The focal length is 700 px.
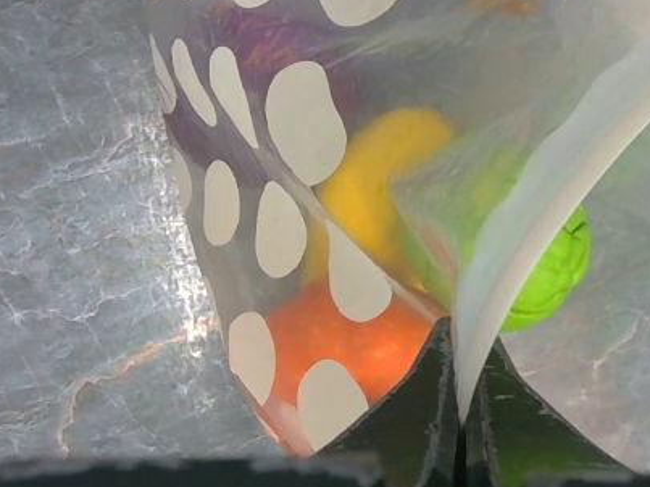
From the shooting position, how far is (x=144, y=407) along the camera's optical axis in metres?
0.360

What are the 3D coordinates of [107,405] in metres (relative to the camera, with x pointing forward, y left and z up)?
(0.359, 0.100, -0.077)

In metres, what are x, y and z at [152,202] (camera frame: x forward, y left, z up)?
(0.334, 0.074, 0.018)

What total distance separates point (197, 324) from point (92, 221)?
0.215 ft

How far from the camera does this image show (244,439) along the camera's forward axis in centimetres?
36.8

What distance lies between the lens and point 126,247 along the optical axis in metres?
0.339

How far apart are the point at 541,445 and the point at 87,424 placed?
31.9cm

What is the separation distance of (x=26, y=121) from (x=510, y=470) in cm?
29.8

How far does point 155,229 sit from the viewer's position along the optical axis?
0.337 metres

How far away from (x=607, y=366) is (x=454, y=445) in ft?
1.060

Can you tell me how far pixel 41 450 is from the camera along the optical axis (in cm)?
36.3

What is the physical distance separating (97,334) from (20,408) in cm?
5.0

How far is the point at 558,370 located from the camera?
1.211 ft

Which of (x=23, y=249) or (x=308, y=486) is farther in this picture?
(x=23, y=249)

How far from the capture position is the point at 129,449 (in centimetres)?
36.5

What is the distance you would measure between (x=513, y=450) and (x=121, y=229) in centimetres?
28.3

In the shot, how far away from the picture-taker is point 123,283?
0.343m

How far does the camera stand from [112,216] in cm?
33.5

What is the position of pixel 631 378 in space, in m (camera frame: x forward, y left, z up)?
(0.374, -0.174, -0.078)
